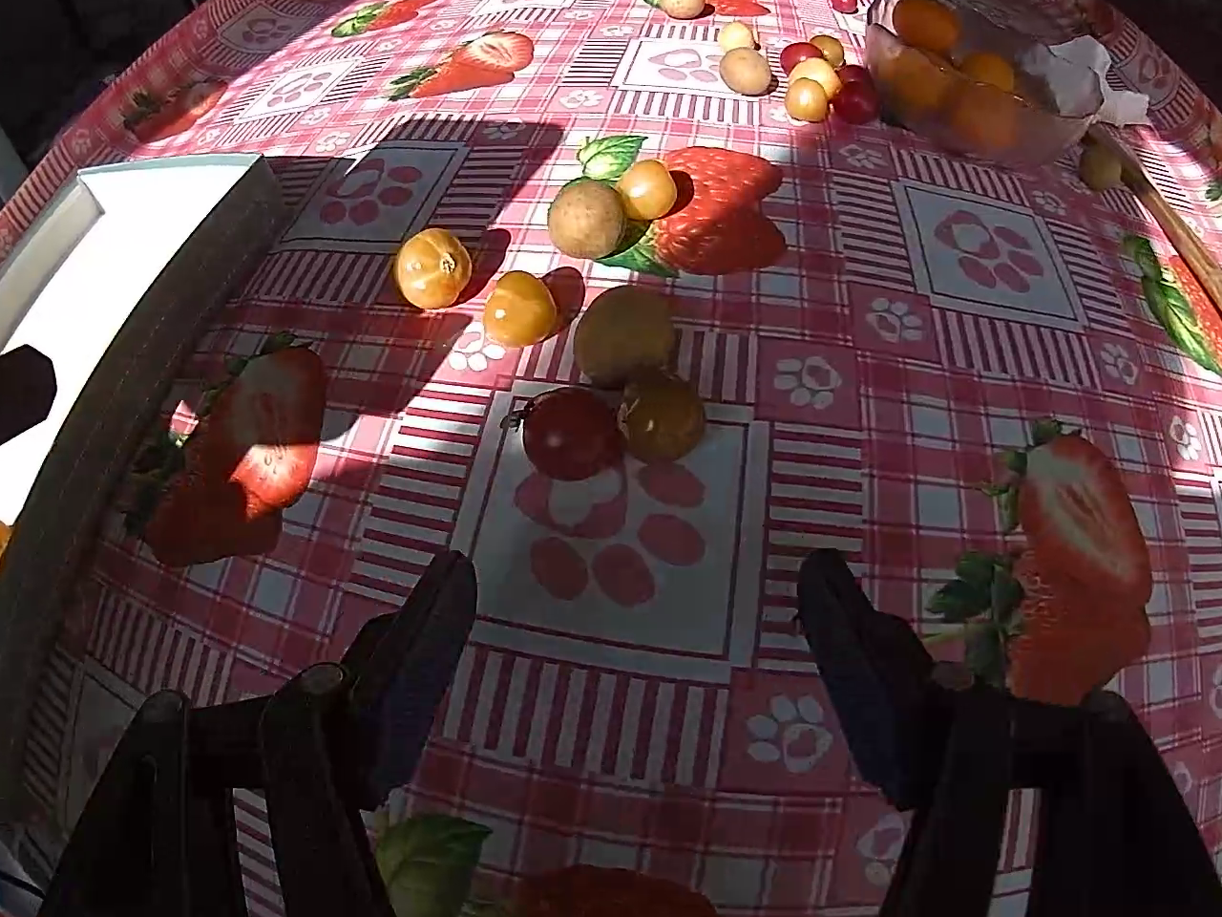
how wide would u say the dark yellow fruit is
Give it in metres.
0.020
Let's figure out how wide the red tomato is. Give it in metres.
0.024
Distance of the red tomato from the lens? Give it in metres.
0.134
